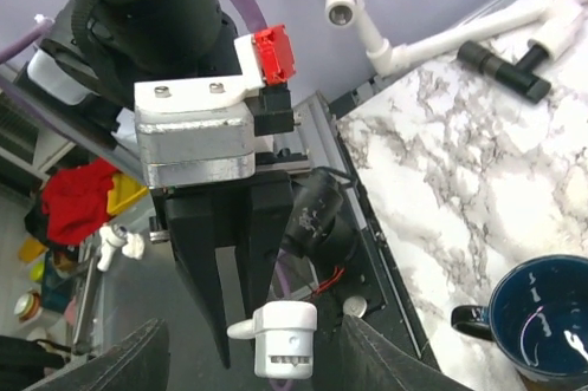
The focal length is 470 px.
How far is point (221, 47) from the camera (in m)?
0.256
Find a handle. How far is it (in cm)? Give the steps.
Location: (467, 317)
Opposite edges: (451, 323), (489, 323)
Span in pixels = 489 - 451 = 38 px
Physical span: about 2.8 cm
Depth = focal length * physical span / span in pixels = 470 * 2.8 / 38 = 34.6 cm
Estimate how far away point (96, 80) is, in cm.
28.7
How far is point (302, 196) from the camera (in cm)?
47.1
